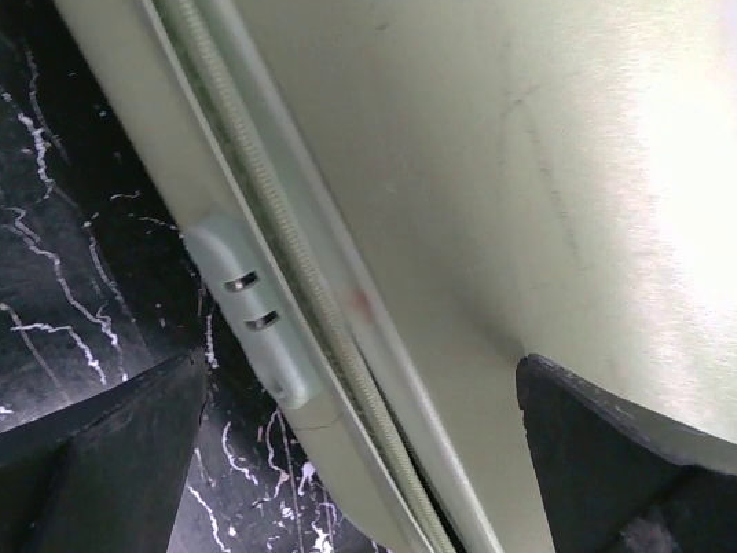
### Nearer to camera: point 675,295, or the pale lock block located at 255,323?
point 675,295

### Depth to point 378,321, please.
17.3 cm

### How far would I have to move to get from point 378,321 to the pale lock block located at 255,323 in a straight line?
5.1 cm

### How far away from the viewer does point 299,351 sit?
19.7 cm

